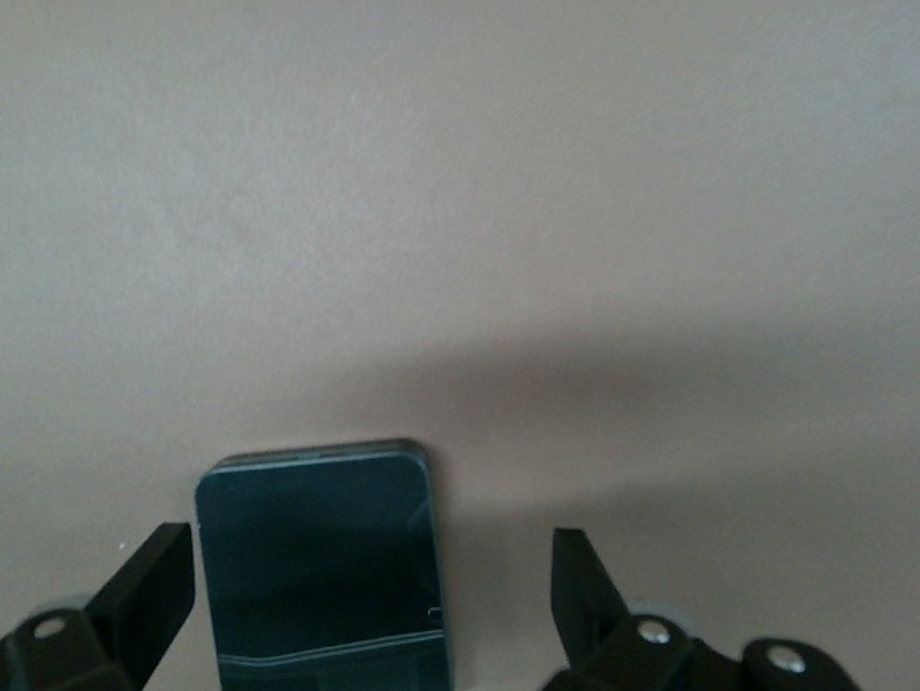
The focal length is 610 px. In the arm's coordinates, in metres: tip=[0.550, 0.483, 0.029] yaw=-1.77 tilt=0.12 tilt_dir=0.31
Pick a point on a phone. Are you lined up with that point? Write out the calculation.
Phone: at (323, 573)
Where the gripper would land: (385, 520)
Error right in the image ≈ -0.019 m
Error up in the image ≈ -0.017 m
Image right, in the arm's axes = (cos(yaw), sin(yaw)) = (cos(-1.77), sin(-1.77)) = (-0.198, -0.980)
Image up, in the arm's axes = (-sin(yaw), cos(yaw)) = (0.980, -0.198)
Move = error right × image right + error up × image up = -0.019 × (-0.198, -0.980) + (-0.017) × (0.980, -0.198) = (-0.013, 0.022) m
Target = tip + move = (0.550, 0.483) + (-0.013, 0.022) = (0.537, 0.505) m
Length of the move = √((-0.013)² + 0.022²) = 0.026 m
Lined up (within 0.02 m)? 0.026 ≥ 0.02, so no
